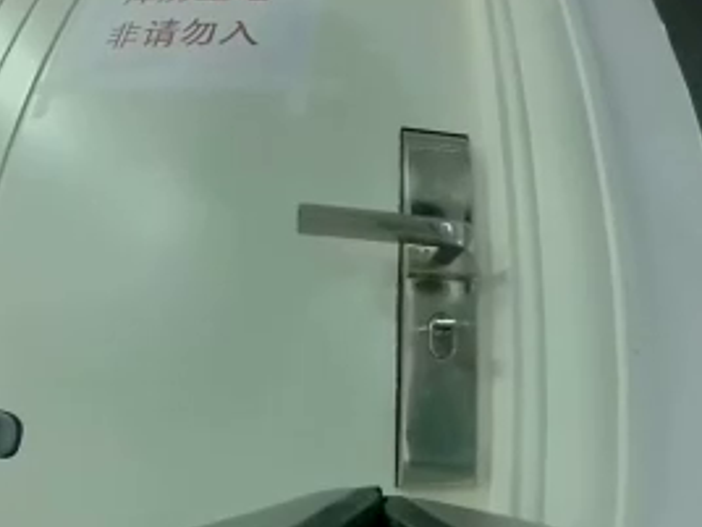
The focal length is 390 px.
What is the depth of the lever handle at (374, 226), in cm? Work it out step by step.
Physical size ~ 13.2 cm
Edge pixels: (297, 215), (468, 240)
Size in pixels = sqrt((468 - 297)**2 + (240 - 215)**2) = 173 px
Distance from the camera = focal length * physical size / size in pixels = 390 * 13.2 / 173 = 29.8 cm
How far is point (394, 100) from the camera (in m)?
0.39
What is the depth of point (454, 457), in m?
0.32
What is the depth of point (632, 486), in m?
0.29
